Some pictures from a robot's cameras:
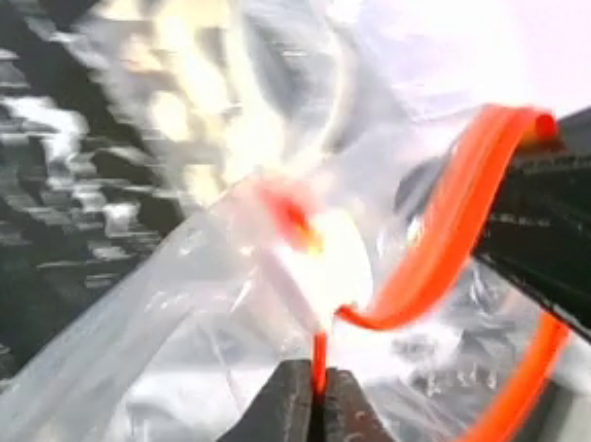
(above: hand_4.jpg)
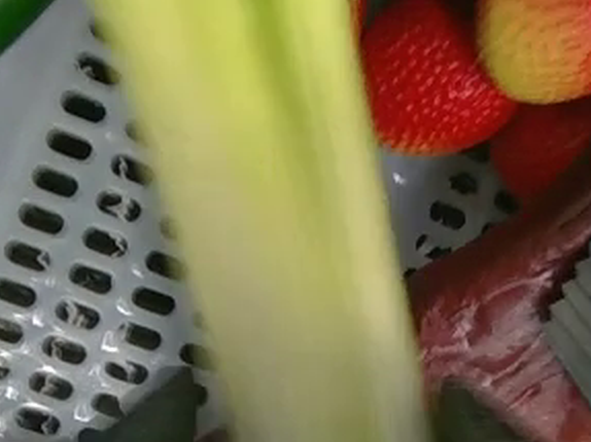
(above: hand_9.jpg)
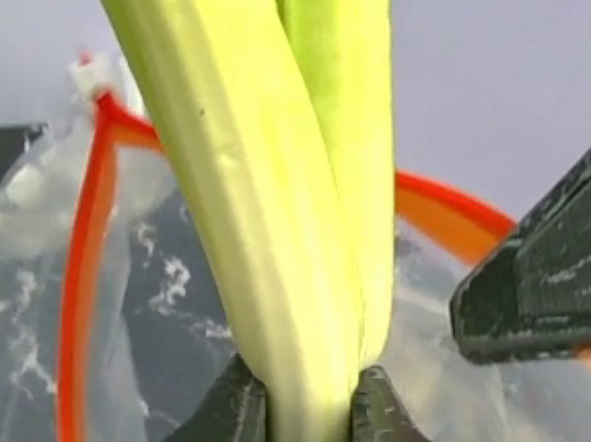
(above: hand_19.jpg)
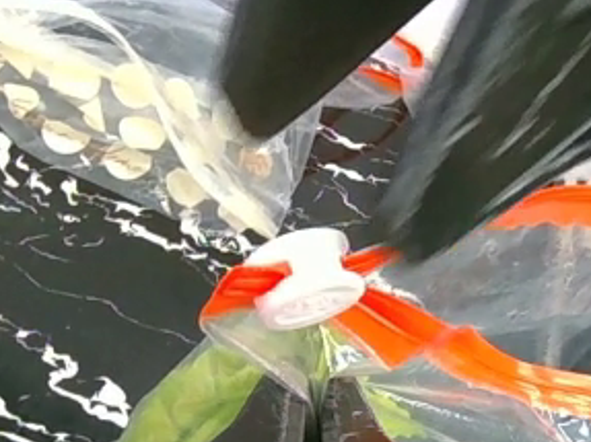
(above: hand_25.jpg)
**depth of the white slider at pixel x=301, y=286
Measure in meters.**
Depth: 0.115 m.

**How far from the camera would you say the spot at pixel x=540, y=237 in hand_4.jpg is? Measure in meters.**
0.187 m, roughly.

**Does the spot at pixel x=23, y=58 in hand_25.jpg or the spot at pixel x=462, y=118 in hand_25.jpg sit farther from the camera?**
The spot at pixel x=23, y=58 in hand_25.jpg, by depth.

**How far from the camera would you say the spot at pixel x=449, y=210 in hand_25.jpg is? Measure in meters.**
The camera is 0.104 m from the spot at pixel x=449, y=210 in hand_25.jpg.

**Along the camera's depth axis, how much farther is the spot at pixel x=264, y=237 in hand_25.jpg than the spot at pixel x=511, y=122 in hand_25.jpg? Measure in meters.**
0.429 m farther.

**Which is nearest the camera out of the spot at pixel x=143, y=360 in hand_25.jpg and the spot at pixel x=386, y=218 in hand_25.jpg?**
The spot at pixel x=386, y=218 in hand_25.jpg, by the look of it.

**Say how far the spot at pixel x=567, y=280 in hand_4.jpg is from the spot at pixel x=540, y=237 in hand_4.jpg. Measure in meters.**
About 0.013 m, straight-line.

